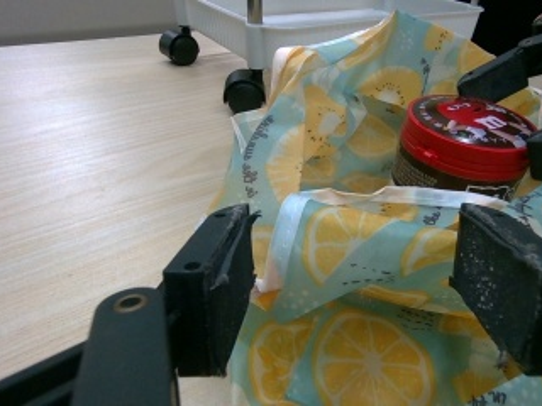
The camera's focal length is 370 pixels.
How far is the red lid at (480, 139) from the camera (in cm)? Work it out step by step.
Actual size ≈ 5.2 cm
Edge pixels: (405, 124), (525, 148)
Size in the image = sqrt((525 - 405)^2 + (148 - 124)^2) = 122 px
Depth = focal length * actual size / size in the image = 370 * 5.2 / 122 = 15.8 cm
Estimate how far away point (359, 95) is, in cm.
22.3
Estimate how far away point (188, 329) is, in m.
0.068
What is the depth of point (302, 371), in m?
0.138
